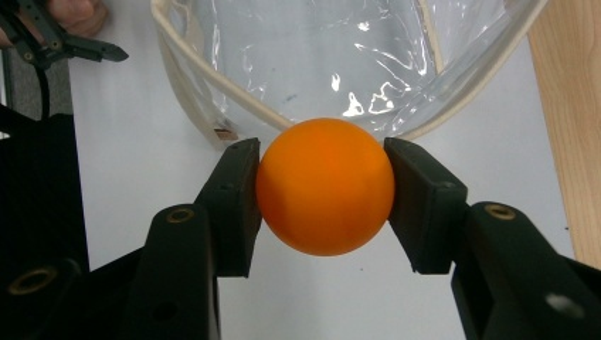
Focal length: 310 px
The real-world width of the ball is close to 42 mm.
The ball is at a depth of 88 mm.
